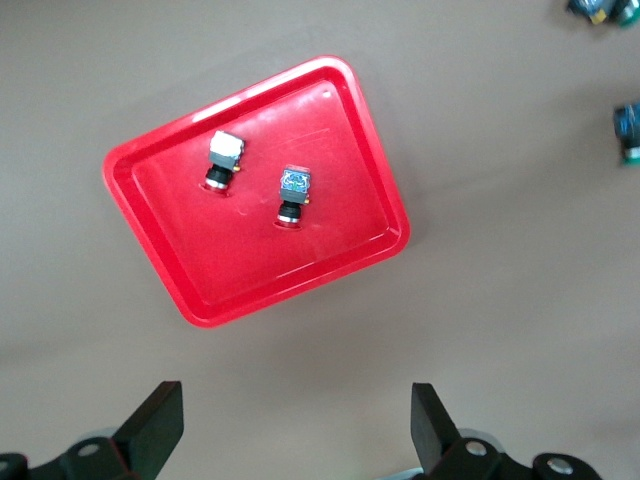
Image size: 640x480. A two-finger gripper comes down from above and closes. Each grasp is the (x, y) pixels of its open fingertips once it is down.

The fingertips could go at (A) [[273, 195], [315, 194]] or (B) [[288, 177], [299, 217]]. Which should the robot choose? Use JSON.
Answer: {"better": "A", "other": "too_narrow"}

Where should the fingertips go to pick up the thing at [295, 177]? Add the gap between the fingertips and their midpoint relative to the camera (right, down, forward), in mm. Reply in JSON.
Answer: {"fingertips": [[271, 193], [315, 202]], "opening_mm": 59, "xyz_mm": [-38, -61, 511]}

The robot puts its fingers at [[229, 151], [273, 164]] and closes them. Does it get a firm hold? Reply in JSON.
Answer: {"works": false, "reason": "finger_hits_object"}

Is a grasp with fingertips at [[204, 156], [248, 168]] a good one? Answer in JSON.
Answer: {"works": true}

